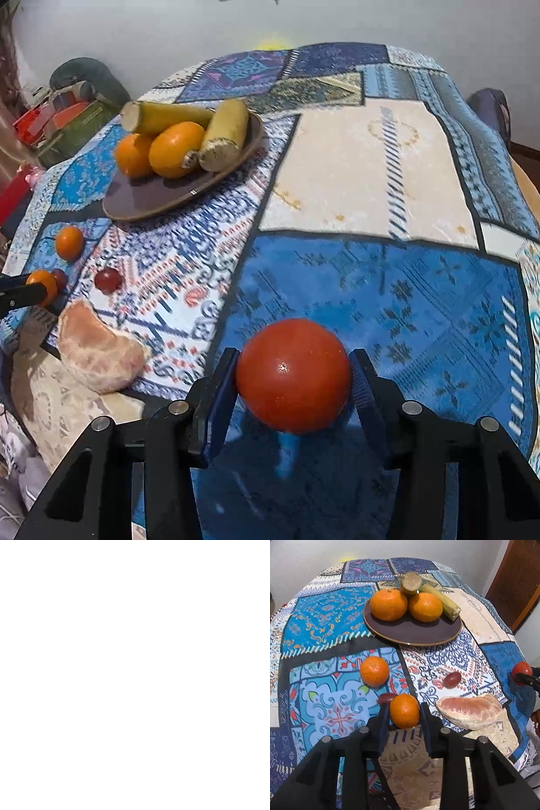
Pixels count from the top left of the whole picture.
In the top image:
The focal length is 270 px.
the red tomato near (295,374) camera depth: 96mm
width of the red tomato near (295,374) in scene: 48mm
